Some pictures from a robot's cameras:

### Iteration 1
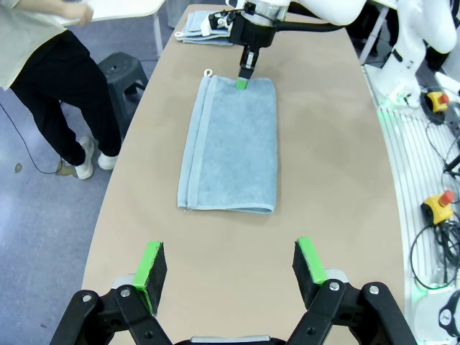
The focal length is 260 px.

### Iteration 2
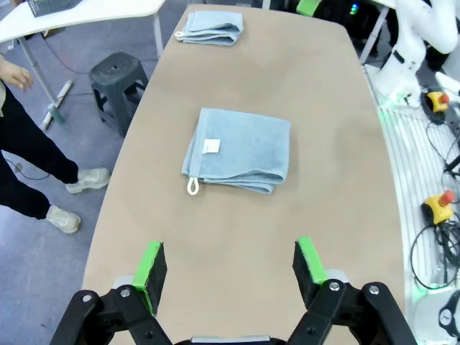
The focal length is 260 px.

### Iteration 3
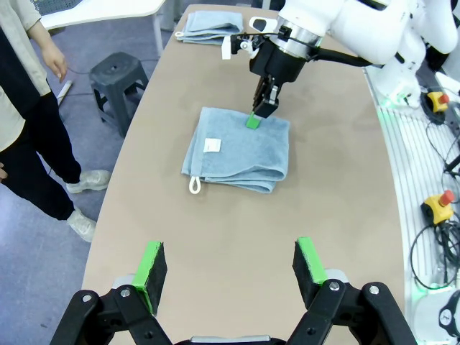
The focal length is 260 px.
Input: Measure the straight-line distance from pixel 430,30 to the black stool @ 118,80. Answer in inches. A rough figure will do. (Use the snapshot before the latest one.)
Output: roughly 55 inches
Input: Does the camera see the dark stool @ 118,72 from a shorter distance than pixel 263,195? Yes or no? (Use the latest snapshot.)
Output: No.
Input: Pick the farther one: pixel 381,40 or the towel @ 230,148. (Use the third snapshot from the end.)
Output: Probably pixel 381,40.
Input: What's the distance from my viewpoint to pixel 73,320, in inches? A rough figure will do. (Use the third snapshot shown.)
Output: Around 3 inches.
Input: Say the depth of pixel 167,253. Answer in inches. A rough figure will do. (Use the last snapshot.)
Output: Estimated at 16 inches.
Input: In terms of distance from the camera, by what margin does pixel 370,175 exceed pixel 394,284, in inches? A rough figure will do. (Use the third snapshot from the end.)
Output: By about 4 inches.
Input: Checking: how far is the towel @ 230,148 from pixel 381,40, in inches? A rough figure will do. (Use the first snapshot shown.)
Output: Straight line: 113 inches.
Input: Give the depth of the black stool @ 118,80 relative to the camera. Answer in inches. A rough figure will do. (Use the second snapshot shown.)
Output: The black stool @ 118,80 sits about 49 inches away.
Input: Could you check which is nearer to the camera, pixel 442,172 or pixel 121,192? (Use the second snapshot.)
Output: Pixel 121,192.
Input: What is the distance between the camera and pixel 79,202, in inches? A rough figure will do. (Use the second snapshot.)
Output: It's 53 inches away.
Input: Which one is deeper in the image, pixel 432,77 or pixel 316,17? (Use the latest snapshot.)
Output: Pixel 432,77 sits farther back.
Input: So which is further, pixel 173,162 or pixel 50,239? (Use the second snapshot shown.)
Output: Probably pixel 50,239.
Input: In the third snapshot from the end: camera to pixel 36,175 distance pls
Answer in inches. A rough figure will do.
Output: Somewhere near 56 inches.
